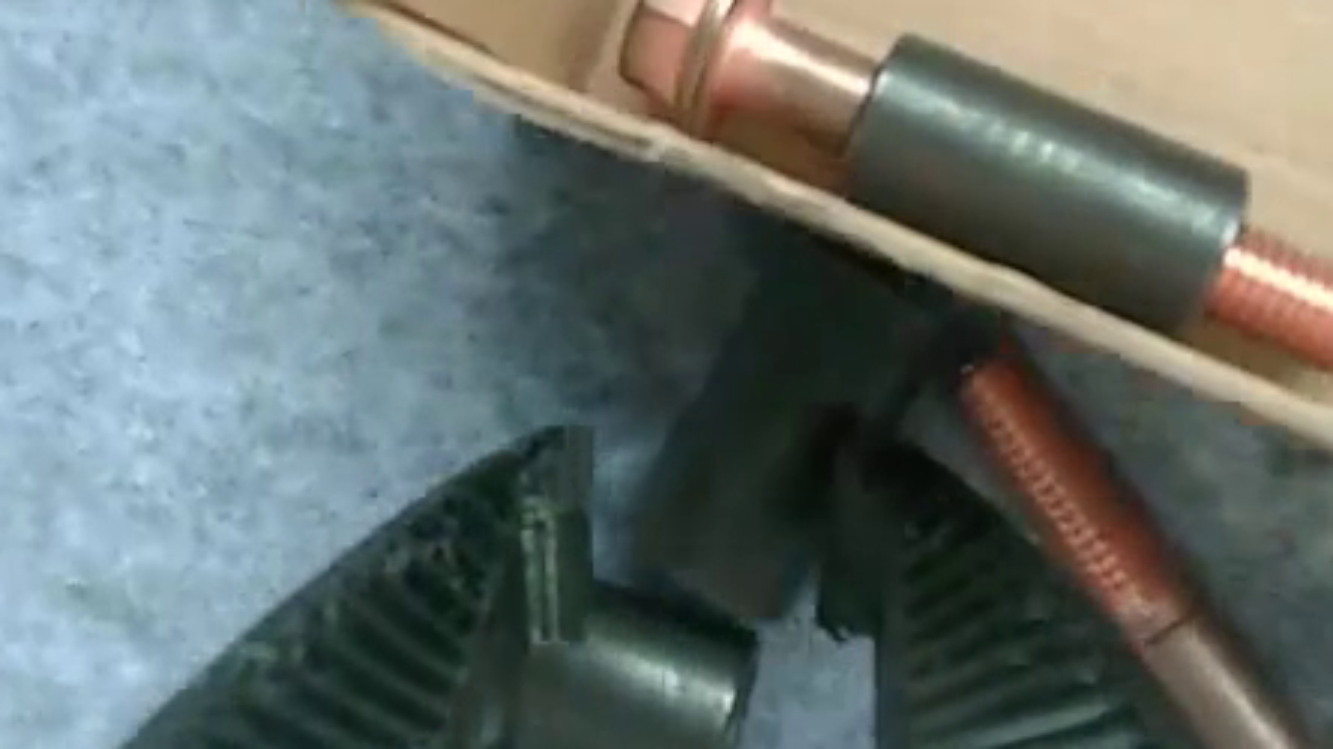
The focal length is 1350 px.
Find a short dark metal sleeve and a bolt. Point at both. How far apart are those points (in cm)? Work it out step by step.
Short dark metal sleeve: pixel (1061, 193), depth ≈ 11.8 cm
Bolt: pixel (708, 46), depth ≈ 12.5 cm
Gap in the image plane ≈ 3.4 cm
Depth gap = 12.5 - 11.8 = 0.7 cm
Straight-line distance = sqrt(gap in the image plane^2 + depth gap^2) = sqrt(3.4^2 + 0.7^2) = 3.5 cm
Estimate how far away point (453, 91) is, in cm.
15.0
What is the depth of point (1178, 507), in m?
0.13
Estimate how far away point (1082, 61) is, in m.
0.14
